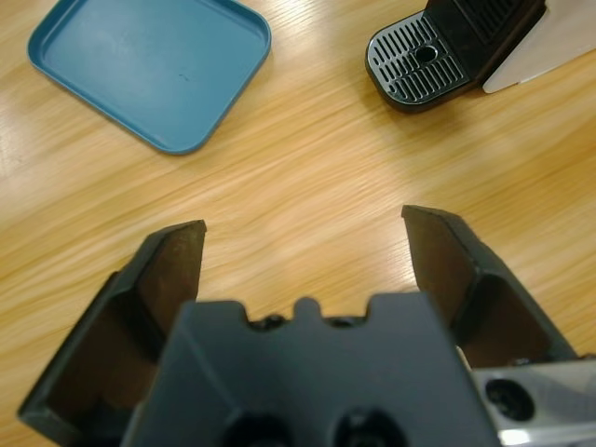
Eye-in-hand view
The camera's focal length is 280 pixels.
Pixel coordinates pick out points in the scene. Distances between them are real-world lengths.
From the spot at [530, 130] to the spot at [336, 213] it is 204 mm.
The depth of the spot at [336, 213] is 261 mm.
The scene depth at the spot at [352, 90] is 273 mm.
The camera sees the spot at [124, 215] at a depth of 266 mm.
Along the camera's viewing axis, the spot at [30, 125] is 279 mm out.
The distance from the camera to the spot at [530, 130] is 263 mm.
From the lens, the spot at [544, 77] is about 268 mm away.
